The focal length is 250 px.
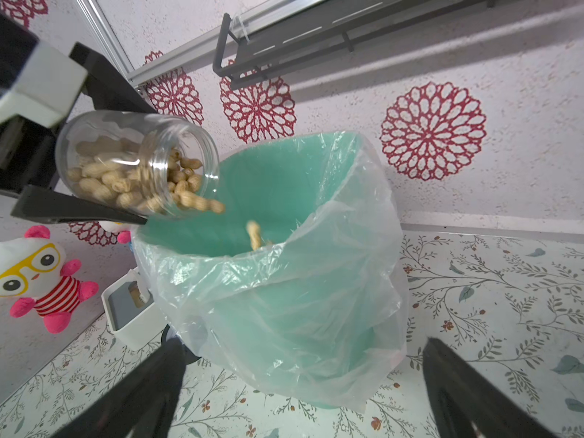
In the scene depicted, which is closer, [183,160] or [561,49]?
[183,160]

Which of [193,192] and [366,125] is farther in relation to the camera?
[366,125]

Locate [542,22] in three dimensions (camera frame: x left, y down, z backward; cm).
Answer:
(-32.6, -23.8, -29.5)

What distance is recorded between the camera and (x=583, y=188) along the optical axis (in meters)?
0.359

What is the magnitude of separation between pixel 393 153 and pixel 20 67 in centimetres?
49.2

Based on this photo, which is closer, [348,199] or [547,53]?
[348,199]

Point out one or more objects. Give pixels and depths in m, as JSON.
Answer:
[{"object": "teal bin", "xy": [299, 152], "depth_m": 0.329}, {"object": "uncapped jar", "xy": [127, 166], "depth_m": 0.189}]

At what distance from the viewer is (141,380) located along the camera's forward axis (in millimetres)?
76

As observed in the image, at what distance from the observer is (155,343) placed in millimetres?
494

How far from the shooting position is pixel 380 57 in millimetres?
402

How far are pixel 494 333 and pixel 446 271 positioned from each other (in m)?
0.106

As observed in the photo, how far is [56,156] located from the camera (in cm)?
18.6

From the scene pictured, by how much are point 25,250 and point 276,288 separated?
61.3cm

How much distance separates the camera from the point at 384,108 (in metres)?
0.441

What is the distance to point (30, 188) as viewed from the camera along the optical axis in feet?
0.569

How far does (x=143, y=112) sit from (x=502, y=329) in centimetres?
47.1

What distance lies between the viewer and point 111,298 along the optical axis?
57.2 cm

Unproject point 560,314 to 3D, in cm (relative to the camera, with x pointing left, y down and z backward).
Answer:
(-34.3, 11.3, -29.5)
